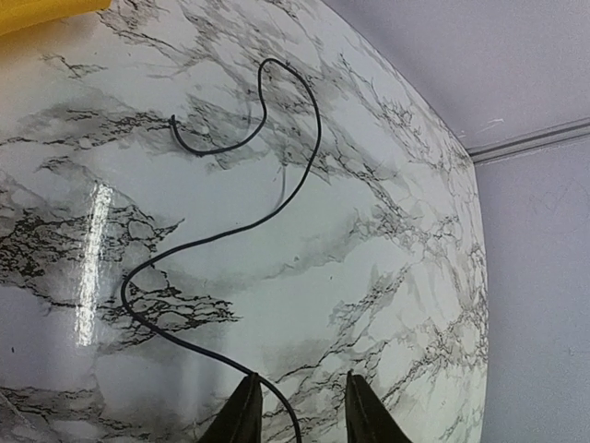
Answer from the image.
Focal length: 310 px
* **jaw tip to the marble distance:** 15.2 centimeters
